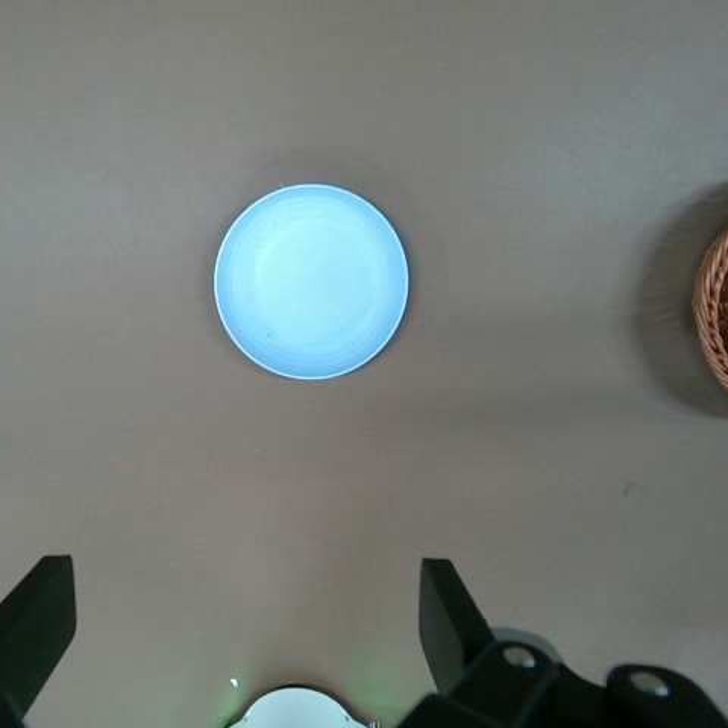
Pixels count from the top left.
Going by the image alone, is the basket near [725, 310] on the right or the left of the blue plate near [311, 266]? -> right
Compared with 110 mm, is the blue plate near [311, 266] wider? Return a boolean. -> true
